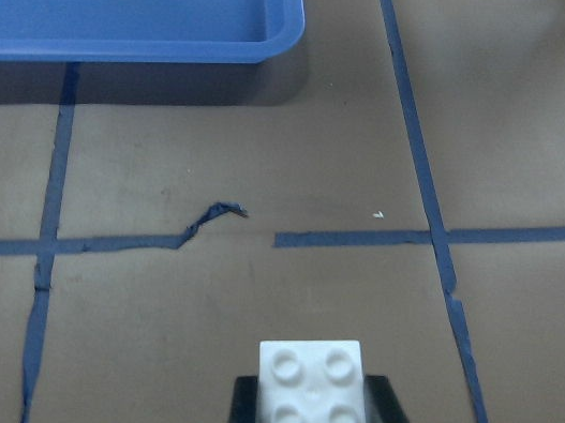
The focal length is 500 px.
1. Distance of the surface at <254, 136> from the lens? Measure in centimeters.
34.2 cm
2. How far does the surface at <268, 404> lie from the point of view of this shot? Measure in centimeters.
14.6 cm
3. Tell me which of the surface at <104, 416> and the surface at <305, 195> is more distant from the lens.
the surface at <305, 195>
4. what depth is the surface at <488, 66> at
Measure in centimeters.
38.9 cm
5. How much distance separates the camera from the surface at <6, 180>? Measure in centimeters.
31.1 cm
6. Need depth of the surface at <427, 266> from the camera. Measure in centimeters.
30.7 cm
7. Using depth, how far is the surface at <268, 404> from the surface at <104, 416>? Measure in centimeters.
14.7 cm
